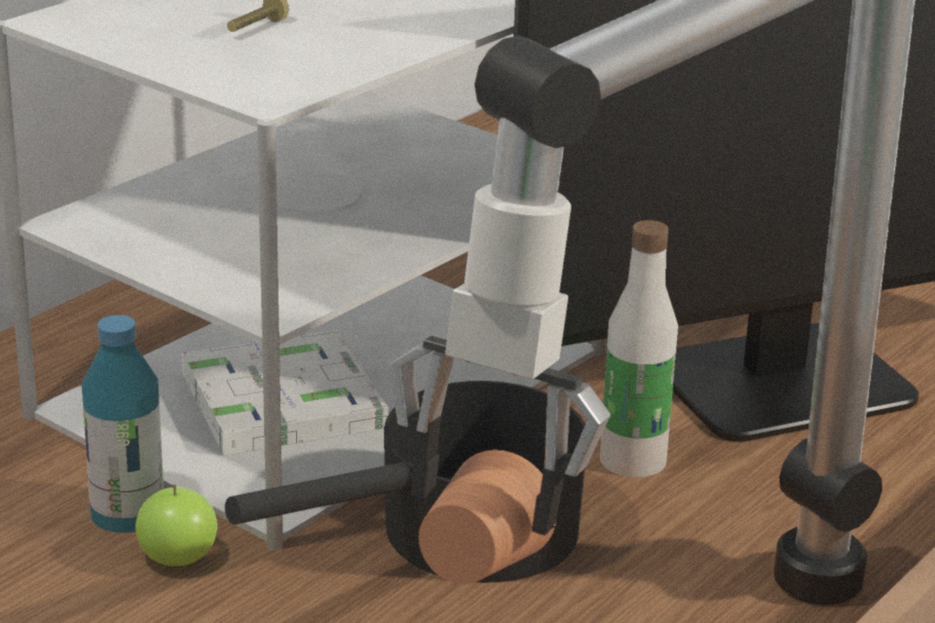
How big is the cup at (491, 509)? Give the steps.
Physical size ≈ 9.4 cm
Edge pixels: (419, 546), (540, 486)
Size in pixels = √((540 − 419)² + (546 − 486)²) = 135 px
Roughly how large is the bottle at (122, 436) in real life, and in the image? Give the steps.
Physical size ≈ 18.9 cm
Edge pixels: (116, 315), (128, 532)
Size in pixels = √((128 − 116)² + (532 − 315)²) = 217 px
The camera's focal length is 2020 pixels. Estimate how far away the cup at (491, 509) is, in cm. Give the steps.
Depth = focal length × physical size ÷ size in pixels = 2020 × 9.4 ÷ 135 = 140.7 cm
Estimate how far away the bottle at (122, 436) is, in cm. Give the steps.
Depth = focal length × physical size ÷ size in pixels = 2020 × 18.9 ÷ 217 = 175.9 cm
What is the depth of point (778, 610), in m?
1.627
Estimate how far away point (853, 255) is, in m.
1.501
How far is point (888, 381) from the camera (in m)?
1.948
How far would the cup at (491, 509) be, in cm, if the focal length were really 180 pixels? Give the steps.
Depth = focal length × physical size ÷ size in pixels = 180 × 9.4 ÷ 135 = 12.5 cm
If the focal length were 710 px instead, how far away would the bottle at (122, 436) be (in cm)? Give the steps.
Depth = focal length × physical size ÷ size in pixels = 710 × 18.9 ÷ 217 = 61.8 cm
